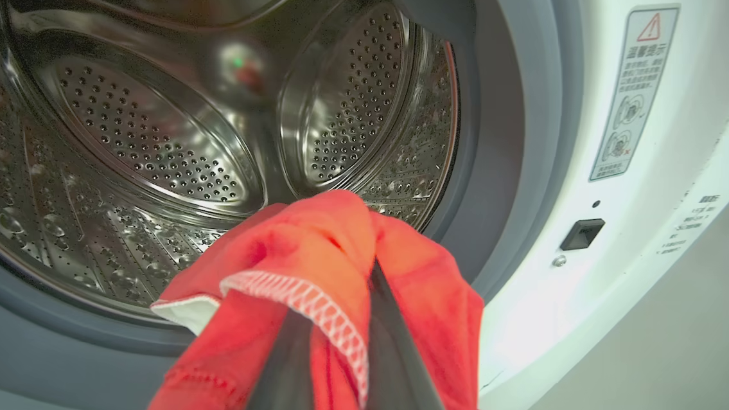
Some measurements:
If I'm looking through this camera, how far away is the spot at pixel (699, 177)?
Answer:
From where the picture was taken, the spot at pixel (699, 177) is about 151 mm away.
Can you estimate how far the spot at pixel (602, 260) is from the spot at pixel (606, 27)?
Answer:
The spot at pixel (602, 260) lies at a distance from the spot at pixel (606, 27) of about 149 mm.
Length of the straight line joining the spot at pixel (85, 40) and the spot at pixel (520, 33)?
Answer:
distance from the spot at pixel (85, 40) to the spot at pixel (520, 33) is roughly 444 mm
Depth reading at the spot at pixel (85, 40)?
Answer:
In camera coordinates, the spot at pixel (85, 40) has a depth of 319 mm.
